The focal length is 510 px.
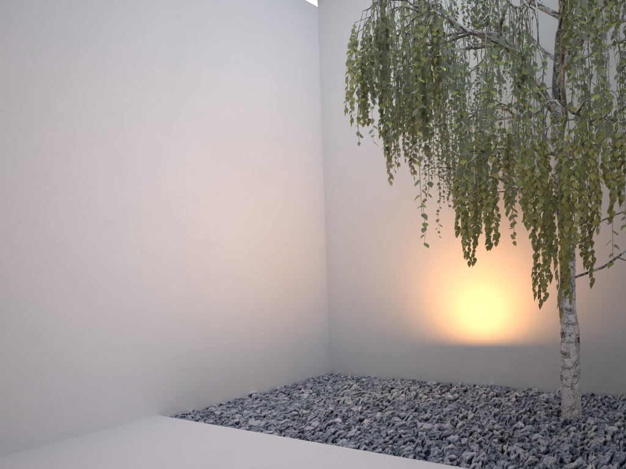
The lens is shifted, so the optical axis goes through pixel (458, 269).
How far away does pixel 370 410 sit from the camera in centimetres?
319

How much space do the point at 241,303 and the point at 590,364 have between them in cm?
252

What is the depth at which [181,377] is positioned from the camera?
3.37 metres

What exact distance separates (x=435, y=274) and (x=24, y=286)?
2426mm

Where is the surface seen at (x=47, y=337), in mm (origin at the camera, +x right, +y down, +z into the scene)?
(-2186, 365, 2751)

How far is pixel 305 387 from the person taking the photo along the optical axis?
403 centimetres

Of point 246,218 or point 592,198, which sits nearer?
point 592,198

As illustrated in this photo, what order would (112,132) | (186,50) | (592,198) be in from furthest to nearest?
1. (186,50)
2. (112,132)
3. (592,198)

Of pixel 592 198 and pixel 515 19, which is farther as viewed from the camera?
pixel 515 19

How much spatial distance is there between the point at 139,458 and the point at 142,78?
7.52ft

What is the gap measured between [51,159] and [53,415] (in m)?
1.38

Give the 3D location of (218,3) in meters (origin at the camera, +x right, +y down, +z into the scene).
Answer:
(-1.75, -1.91, 3.69)

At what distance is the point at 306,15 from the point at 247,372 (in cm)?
301

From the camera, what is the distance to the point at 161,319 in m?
3.27

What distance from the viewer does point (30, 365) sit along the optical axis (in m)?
2.68

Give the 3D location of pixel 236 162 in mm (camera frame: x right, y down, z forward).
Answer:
(-1636, -787, 3774)

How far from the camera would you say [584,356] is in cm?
333

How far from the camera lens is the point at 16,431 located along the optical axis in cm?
262

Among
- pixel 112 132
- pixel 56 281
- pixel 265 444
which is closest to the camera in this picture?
pixel 265 444

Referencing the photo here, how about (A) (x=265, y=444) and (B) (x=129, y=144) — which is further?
(B) (x=129, y=144)

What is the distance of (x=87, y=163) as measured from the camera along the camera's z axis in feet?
9.65

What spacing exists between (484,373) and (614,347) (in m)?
0.96

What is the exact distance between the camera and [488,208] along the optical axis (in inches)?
81.1
